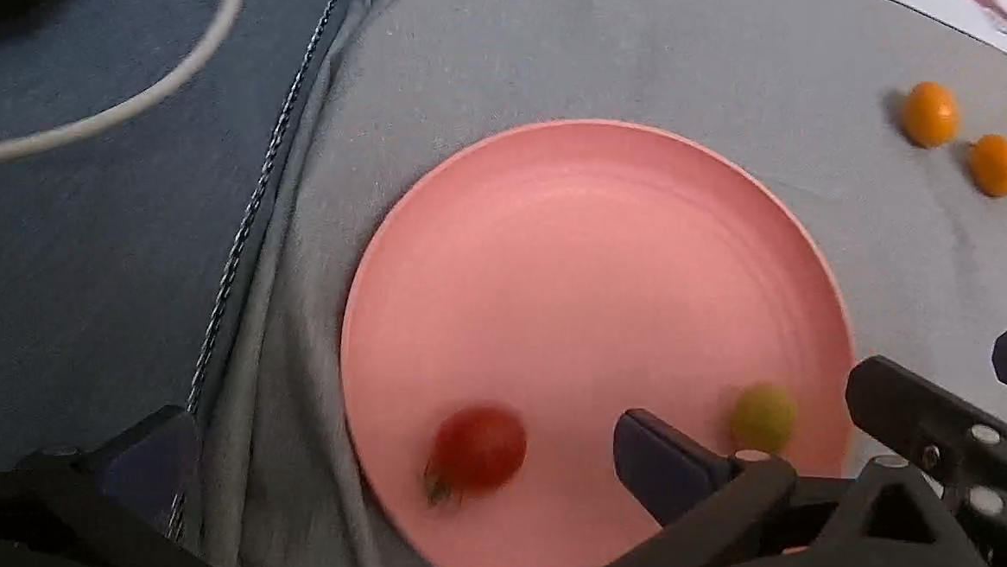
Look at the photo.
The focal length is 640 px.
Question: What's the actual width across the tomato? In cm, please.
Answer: My estimate is 3.3cm.

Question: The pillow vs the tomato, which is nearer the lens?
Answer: The pillow sits closer.

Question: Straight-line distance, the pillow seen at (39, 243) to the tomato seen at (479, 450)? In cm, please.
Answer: I'd say 14.2cm.

